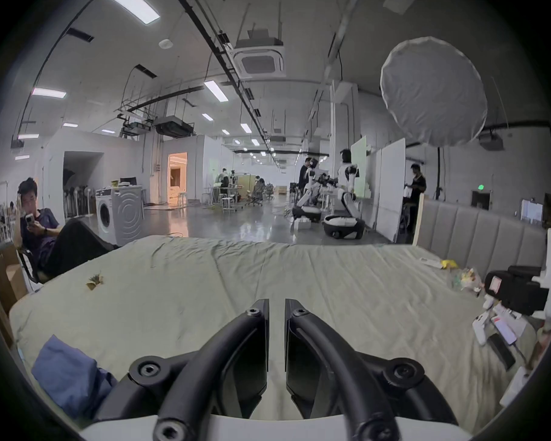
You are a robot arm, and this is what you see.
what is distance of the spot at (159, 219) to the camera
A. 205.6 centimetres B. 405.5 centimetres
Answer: B
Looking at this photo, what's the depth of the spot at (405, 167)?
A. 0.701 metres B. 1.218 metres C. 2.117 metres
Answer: C
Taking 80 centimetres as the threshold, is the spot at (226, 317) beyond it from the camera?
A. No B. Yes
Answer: A
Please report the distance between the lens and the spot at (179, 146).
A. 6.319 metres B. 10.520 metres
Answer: A
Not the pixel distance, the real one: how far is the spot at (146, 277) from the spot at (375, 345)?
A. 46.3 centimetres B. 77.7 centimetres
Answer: B
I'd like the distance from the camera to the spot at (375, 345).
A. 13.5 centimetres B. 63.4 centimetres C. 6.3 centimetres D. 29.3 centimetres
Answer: D
